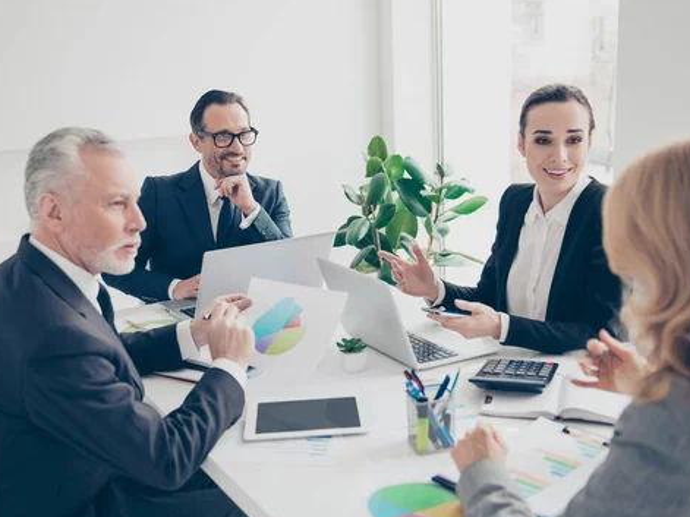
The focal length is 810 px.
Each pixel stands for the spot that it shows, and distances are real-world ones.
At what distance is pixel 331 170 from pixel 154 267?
1.91m

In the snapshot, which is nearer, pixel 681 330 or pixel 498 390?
pixel 681 330

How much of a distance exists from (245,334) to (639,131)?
6.72 ft

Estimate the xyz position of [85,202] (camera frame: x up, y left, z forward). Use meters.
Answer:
(0.12, 0.55, 1.72)

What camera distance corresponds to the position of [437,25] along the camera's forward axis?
4.81m

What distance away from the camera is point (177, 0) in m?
4.06

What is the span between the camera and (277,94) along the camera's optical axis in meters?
4.45

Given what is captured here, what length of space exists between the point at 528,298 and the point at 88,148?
1.34 meters

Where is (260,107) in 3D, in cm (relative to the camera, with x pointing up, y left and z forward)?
(82, 46, 441)

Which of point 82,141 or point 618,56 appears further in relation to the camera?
point 618,56

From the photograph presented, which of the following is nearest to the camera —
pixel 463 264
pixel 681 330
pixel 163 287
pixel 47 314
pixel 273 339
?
pixel 681 330

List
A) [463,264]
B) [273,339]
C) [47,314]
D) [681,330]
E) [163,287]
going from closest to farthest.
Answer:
[681,330], [47,314], [273,339], [163,287], [463,264]

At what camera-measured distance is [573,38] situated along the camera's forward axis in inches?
163

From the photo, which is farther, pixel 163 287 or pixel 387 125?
pixel 387 125

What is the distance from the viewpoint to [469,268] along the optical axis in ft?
16.3

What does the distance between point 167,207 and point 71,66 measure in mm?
1288

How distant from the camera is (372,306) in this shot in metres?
2.03

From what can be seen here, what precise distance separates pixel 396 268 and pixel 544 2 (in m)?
2.56

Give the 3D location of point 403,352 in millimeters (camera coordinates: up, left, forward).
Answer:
(-229, -143, 1987)

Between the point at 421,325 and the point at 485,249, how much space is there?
9.39ft

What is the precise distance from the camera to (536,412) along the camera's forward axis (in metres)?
1.66

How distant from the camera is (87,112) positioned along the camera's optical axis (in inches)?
153

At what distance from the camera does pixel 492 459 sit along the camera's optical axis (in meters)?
1.31
